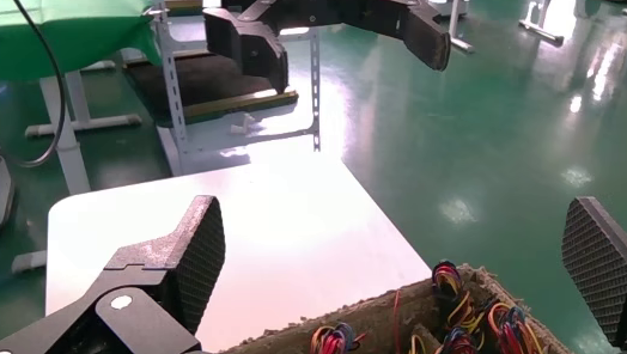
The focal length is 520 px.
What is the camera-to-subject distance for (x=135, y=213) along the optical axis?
1004 millimetres

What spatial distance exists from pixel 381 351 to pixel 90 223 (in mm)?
724

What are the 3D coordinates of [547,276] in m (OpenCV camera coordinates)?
(0.726, 0.310, 1.555)

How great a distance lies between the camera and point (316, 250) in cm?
90.0

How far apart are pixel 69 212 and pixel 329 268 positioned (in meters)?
0.510

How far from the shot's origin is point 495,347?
0.417 m

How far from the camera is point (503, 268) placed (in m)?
1.596

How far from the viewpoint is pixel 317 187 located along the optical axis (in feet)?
3.459

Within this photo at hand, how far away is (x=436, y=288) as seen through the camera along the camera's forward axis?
0.440 metres

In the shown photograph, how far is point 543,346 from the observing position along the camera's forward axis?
0.392 metres

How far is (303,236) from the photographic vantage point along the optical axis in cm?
93.4

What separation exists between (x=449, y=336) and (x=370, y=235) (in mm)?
520

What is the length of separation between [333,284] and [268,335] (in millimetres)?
437

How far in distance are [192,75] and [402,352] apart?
156.1 cm

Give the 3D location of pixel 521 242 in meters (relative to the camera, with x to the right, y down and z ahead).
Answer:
(0.700, 0.220, 1.699)

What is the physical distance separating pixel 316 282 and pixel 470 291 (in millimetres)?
420

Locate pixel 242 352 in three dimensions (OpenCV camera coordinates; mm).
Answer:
(-52, 132, 398)

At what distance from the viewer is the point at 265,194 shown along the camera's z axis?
1.043 m
